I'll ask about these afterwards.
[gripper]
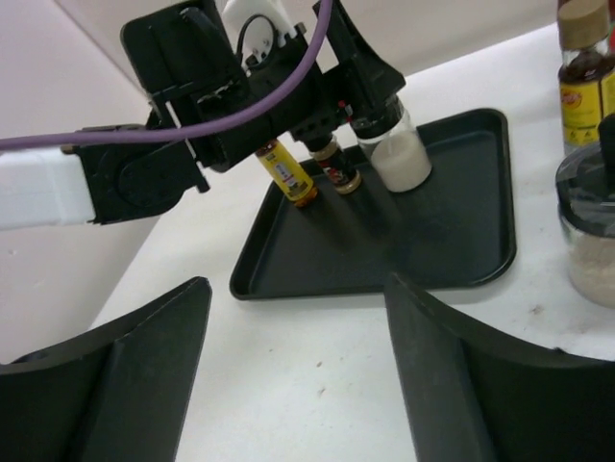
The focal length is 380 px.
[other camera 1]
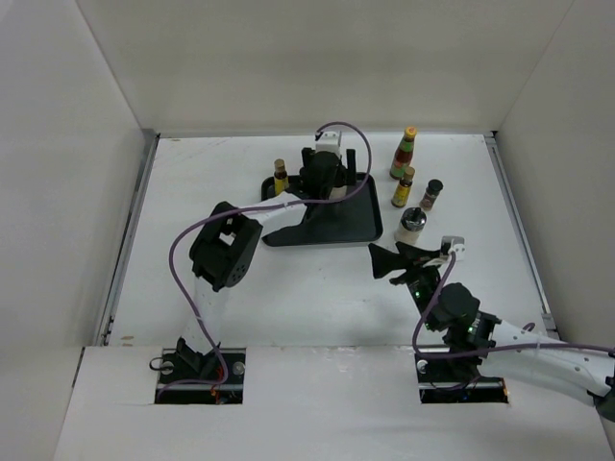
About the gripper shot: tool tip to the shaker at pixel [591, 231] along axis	2.3 in.
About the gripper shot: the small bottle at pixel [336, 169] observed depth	19.3 in.
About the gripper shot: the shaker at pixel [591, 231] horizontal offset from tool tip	Right 6.7 in.
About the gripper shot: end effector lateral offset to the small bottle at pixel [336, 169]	Right 1.7 in.
